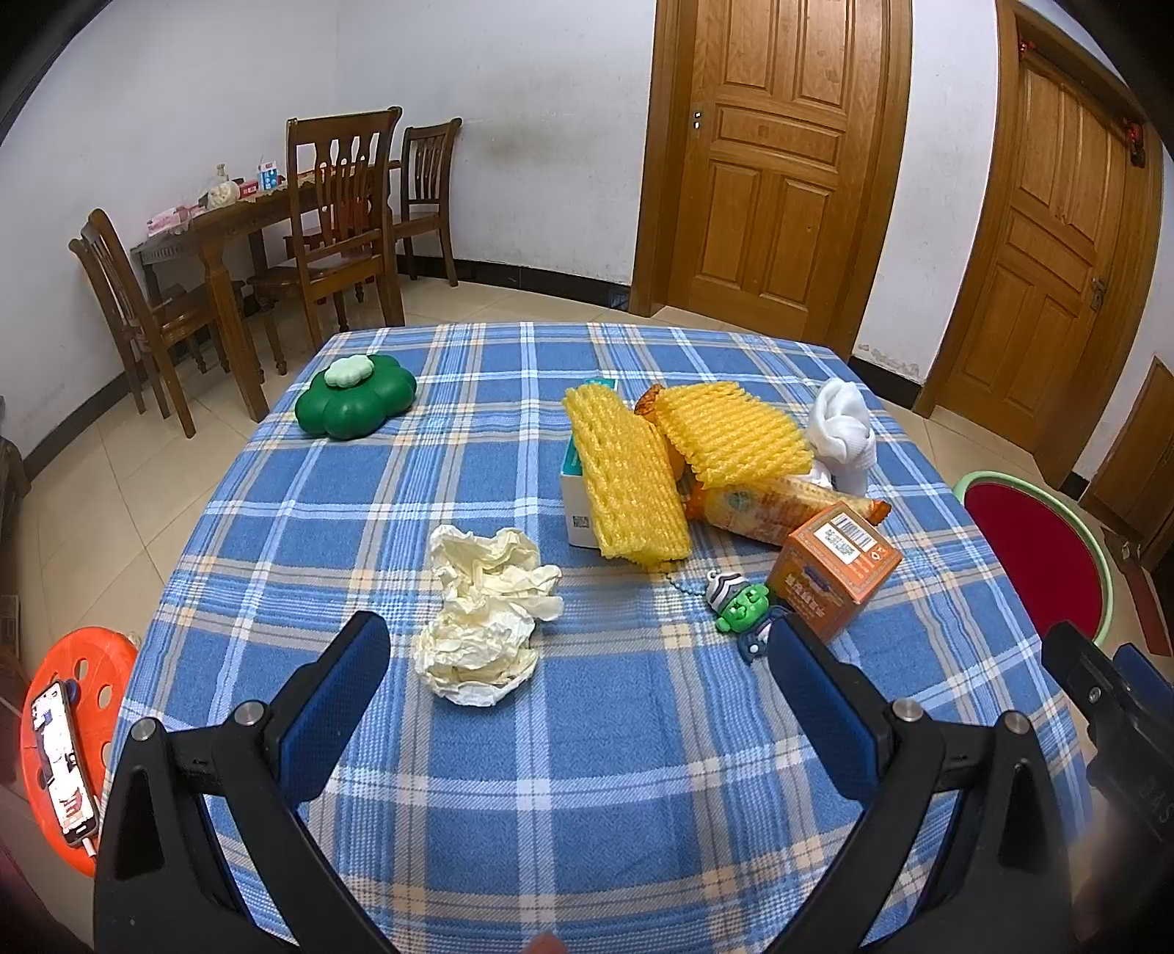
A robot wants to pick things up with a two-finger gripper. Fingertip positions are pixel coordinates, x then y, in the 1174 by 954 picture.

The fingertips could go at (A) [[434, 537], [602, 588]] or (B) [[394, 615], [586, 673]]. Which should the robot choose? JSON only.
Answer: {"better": "B", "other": "blocked"}

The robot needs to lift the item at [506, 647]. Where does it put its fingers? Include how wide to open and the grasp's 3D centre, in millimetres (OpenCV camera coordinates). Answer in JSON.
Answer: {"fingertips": [[414, 594], [582, 638]], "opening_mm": 74, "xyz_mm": [-36, 54, 177]}

